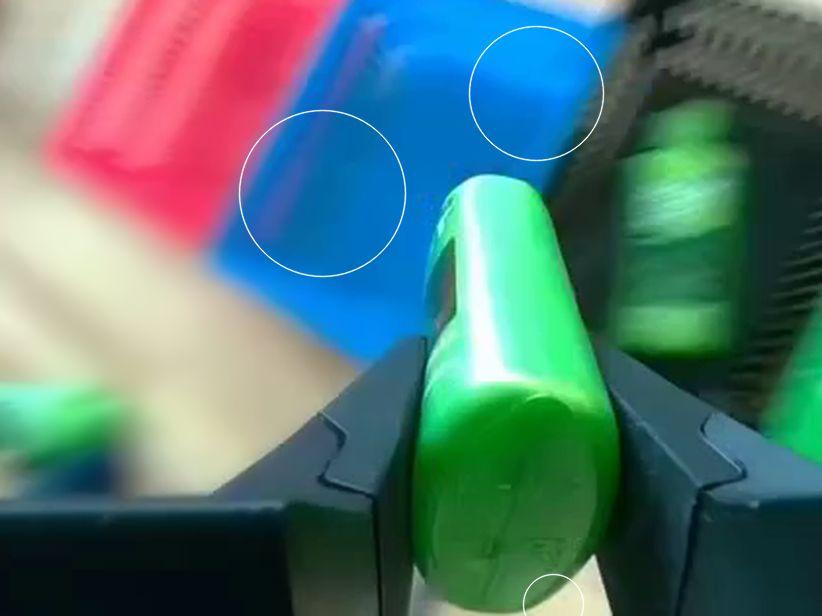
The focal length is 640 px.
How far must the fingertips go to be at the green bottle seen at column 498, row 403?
38mm.
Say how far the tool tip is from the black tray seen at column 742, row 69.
200mm.
